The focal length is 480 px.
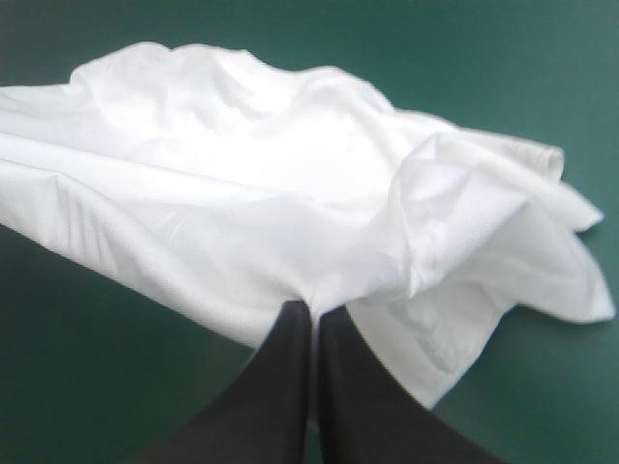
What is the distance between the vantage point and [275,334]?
9.8 cm

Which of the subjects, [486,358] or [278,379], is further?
[486,358]

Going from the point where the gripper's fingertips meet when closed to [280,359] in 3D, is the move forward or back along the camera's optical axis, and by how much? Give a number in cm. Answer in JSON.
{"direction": "back", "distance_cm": 3.4}

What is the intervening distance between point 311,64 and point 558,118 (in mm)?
202

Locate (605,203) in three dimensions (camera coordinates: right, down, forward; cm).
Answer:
(17.3, -0.4, 28.1)

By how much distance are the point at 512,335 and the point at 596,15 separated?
22.1 cm

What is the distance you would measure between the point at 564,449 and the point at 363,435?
242 millimetres

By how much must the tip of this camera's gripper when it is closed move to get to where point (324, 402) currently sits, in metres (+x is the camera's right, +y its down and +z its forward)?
(0.002, 0.005, -0.029)

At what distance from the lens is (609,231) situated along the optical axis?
0.902ft

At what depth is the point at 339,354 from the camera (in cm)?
9.1

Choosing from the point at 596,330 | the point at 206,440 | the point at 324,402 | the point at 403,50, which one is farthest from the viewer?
the point at 403,50

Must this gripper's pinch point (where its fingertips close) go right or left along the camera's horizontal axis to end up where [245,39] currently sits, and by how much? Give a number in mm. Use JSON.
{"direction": "left", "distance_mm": 63}

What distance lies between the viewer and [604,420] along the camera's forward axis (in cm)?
24.6

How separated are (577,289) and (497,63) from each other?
0.557 ft

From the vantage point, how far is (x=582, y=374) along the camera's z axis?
0.844ft

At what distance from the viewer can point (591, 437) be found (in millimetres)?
246

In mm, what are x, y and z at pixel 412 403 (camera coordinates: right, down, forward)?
(16, 31, 76)

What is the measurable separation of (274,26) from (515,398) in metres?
0.37

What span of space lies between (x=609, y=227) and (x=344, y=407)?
262mm

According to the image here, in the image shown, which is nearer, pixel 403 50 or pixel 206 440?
pixel 206 440

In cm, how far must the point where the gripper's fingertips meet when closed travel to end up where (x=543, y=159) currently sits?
22.4

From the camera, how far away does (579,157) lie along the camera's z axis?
0.30 meters

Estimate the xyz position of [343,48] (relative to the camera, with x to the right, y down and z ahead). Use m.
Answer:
(0.030, -0.137, 0.409)

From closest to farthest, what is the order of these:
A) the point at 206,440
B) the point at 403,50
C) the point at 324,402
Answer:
the point at 206,440, the point at 324,402, the point at 403,50

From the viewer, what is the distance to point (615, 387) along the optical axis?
0.25 metres

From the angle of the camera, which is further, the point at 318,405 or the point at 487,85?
the point at 487,85

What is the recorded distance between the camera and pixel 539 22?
1.112ft
